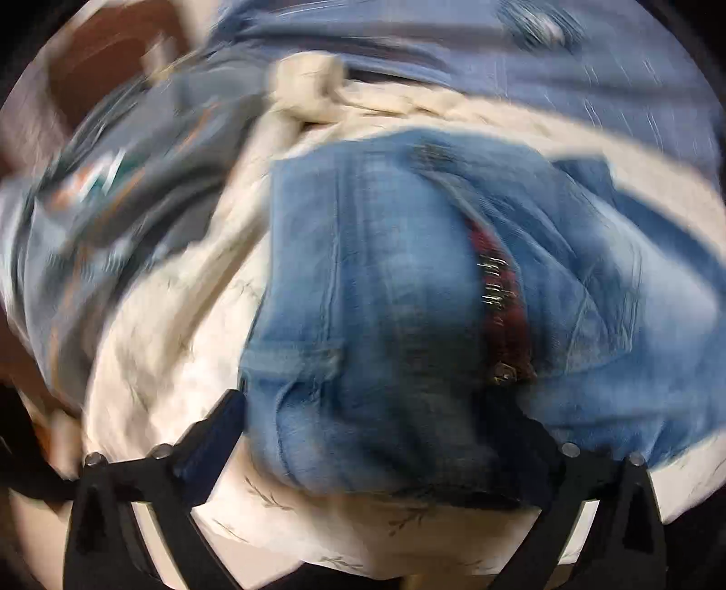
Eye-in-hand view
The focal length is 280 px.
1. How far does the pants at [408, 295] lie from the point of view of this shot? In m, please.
Somewhere near 0.097 meters.
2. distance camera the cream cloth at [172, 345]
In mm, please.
144 millimeters.
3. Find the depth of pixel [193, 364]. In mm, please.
Depth: 145 millimeters.
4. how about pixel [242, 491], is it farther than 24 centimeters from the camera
no
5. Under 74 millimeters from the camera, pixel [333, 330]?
no
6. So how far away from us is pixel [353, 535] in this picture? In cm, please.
Depth: 9.8 centimeters.
